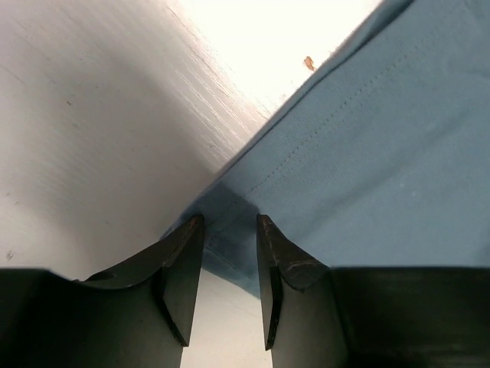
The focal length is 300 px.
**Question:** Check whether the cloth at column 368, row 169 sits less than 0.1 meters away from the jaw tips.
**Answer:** yes

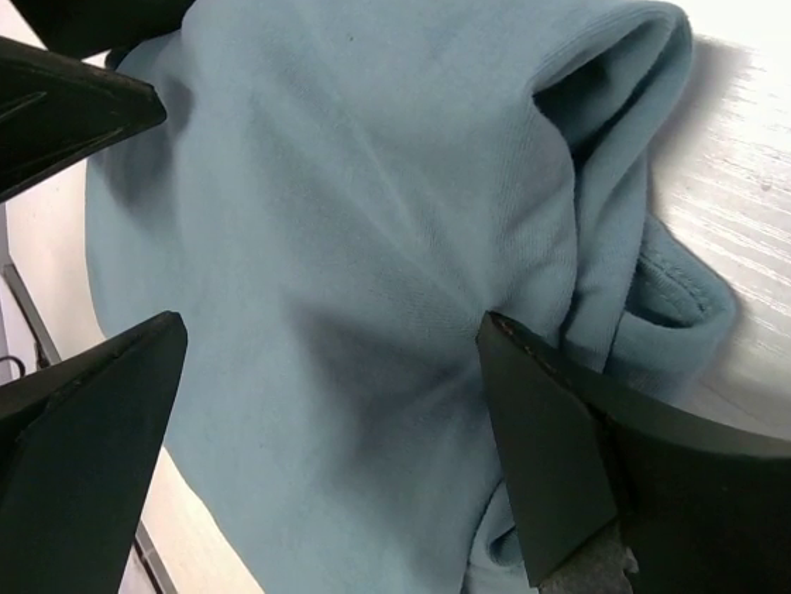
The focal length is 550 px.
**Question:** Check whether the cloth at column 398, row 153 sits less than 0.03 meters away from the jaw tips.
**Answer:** no

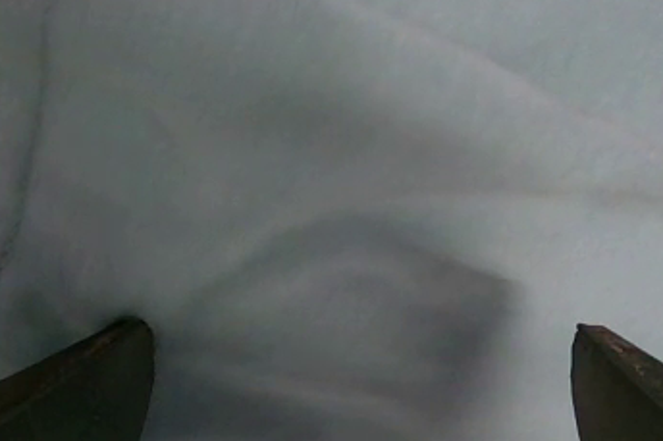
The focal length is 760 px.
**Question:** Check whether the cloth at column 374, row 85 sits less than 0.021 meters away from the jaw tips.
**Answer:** no

